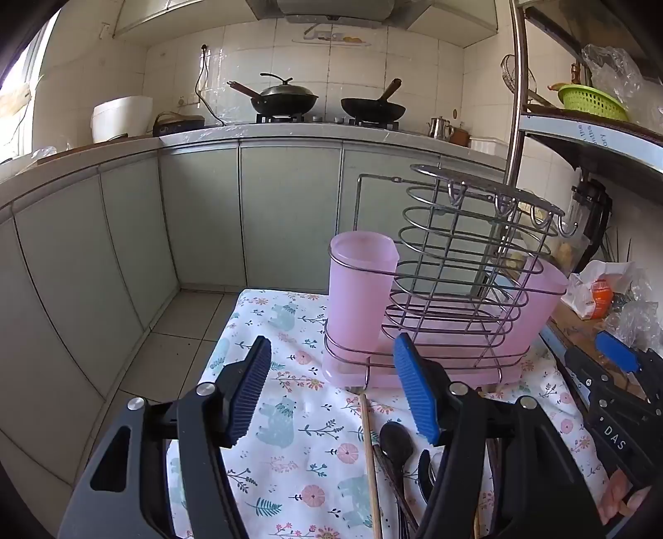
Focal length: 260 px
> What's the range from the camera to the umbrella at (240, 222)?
I can't spot any umbrella.
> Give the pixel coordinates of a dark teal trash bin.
No dark teal trash bin in view, so I can't say.
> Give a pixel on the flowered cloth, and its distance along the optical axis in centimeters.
(290, 456), 19.7 cm
